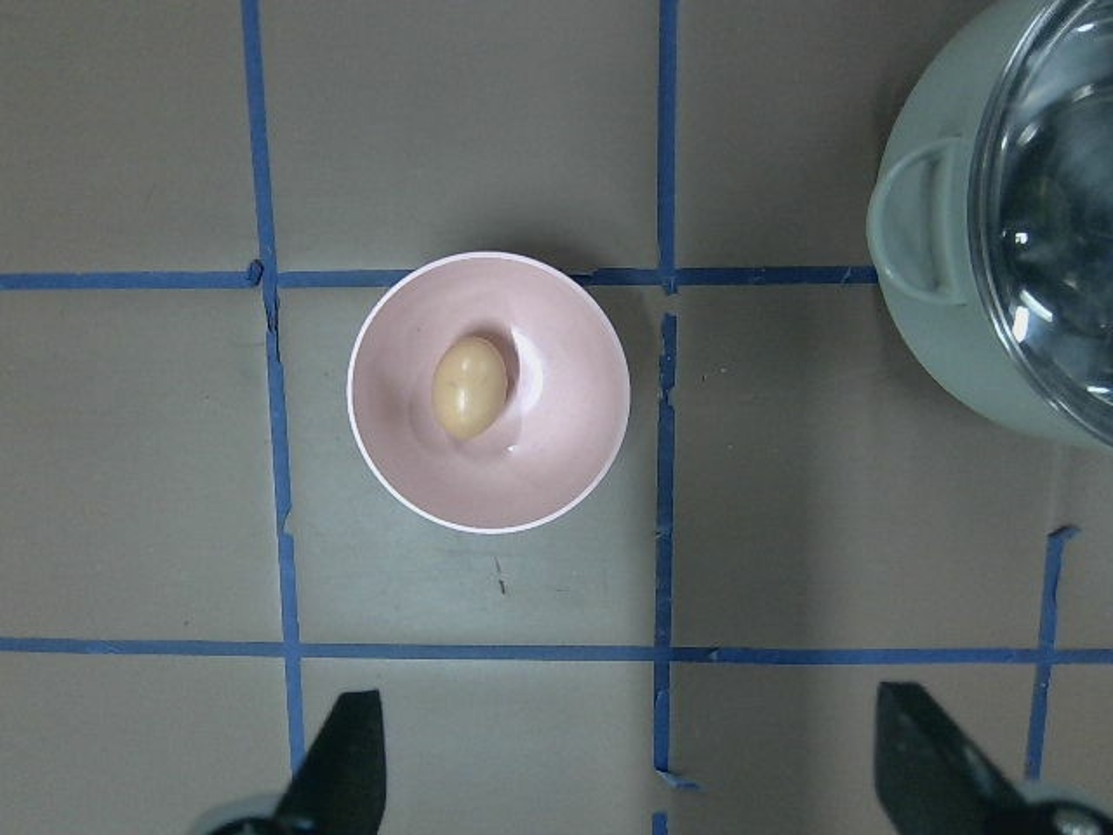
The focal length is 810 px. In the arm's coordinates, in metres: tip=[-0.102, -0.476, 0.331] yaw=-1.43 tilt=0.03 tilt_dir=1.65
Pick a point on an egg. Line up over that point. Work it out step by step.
Egg: pixel (466, 383)
Where the gripper would land: (603, 475)
Error right in the picture ≈ -0.074 m
Error up in the picture ≈ 0.048 m
Picture right, in the arm's axes = (cos(yaw), sin(yaw)) = (cos(-1.43), sin(-1.43)) = (0.140, -0.990)
Picture up, in the arm's axes = (-sin(yaw), cos(yaw)) = (0.990, 0.140)
Move = error right × picture right + error up × picture up = -0.074 × (0.140, -0.990) + 0.048 × (0.990, 0.140) = (0.037, 0.080) m
Goal = tip + move = (-0.102, -0.476) + (0.037, 0.080) = (-0.065, -0.396) m
Distance to move = √(0.037² + 0.080²) = 0.088 m
Already lined up (within 0.02 m)? 0.088 ≥ 0.02, so no
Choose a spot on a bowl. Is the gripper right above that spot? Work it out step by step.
Bowl: pixel (557, 435)
Where the gripper would land: (603, 475)
Error right in the picture ≈ -0.026 m
Error up in the picture ≈ 0.015 m
Picture right, in the arm's axes = (cos(yaw), sin(yaw)) = (cos(-1.43), sin(-1.43)) = (0.140, -0.990)
Picture up, in the arm's axes = (-sin(yaw), cos(yaw)) = (0.990, 0.140)
Move = error right × picture right + error up × picture up = -0.026 × (0.140, -0.990) + 0.015 × (0.990, 0.140) = (0.011, 0.028) m
Goal = tip + move = (-0.102, -0.476) + (0.011, 0.028) = (-0.091, -0.448) m
Distance to move = √(0.011² + 0.028²) = 0.030 m
Lined up (within 0.02 m)? 0.030 ≥ 0.02, so no
